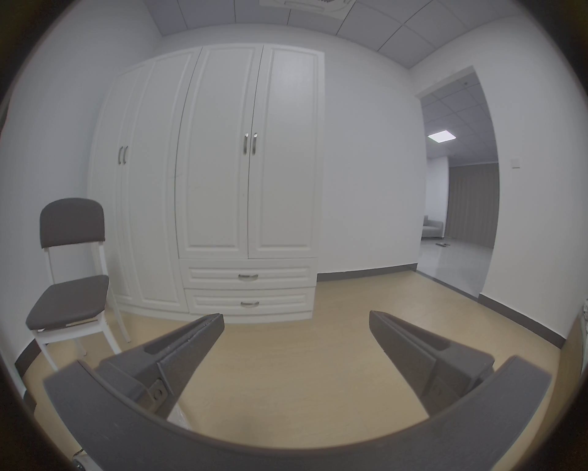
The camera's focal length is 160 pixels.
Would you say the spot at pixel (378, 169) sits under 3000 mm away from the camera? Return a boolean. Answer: true
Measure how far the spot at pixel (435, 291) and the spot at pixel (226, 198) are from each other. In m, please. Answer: ~2.034 m
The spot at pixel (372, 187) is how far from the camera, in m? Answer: The depth is 1.494 m.
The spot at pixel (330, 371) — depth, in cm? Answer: Maybe 60.5 cm.
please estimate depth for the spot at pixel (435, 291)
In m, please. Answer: Somewhere near 1.257 m.
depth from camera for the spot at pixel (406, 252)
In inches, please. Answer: About 69.4 in from the camera.
